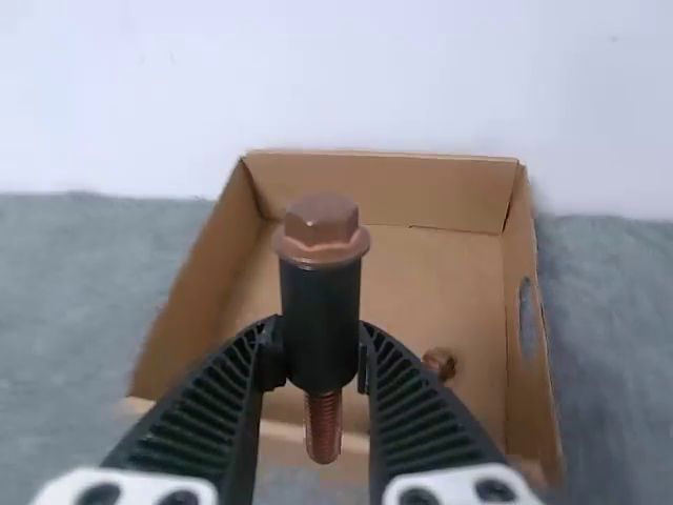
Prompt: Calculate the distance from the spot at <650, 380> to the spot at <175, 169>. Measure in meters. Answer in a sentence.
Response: From the spot at <650, 380> to the spot at <175, 169> it is 0.36 m.

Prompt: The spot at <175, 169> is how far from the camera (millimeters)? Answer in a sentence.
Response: The depth of the spot at <175, 169> is 396 mm.

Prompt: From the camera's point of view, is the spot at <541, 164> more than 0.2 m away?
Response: Yes

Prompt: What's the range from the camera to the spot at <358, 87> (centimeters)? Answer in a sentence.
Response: The spot at <358, 87> appears at a camera distance of 32 cm.

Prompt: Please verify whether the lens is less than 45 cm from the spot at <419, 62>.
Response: Yes

